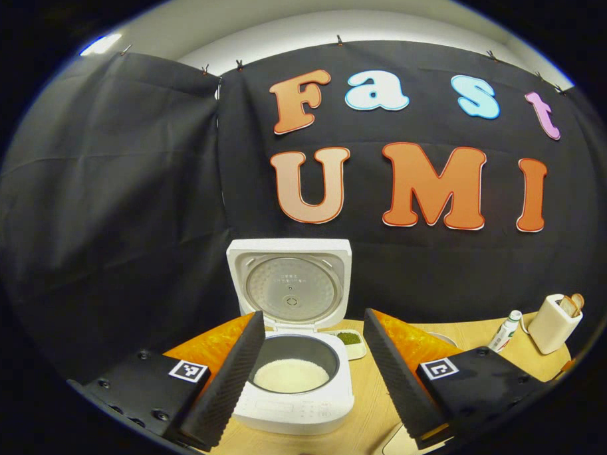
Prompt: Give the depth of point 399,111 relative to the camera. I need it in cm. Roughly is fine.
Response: Approximately 59 cm

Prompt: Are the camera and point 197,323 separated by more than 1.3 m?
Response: No

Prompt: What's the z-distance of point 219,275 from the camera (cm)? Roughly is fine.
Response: Approximately 96 cm

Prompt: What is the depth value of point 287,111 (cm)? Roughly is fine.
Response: Approximately 80 cm

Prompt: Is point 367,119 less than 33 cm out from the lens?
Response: No

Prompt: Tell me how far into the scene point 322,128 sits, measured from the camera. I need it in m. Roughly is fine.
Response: Approximately 0.74 m

